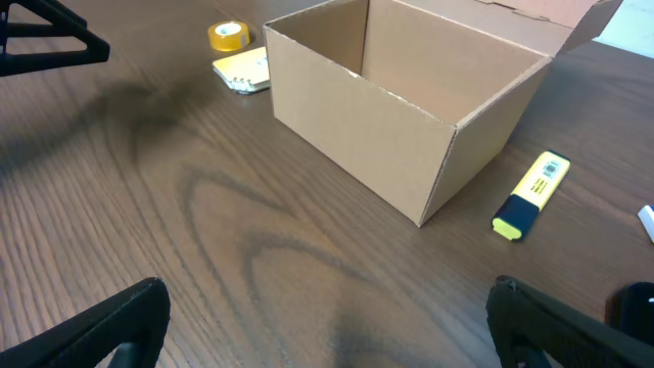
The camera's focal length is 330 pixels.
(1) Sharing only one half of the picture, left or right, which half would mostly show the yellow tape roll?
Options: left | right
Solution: left
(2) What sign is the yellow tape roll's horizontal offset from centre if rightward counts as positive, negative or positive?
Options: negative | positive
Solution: negative
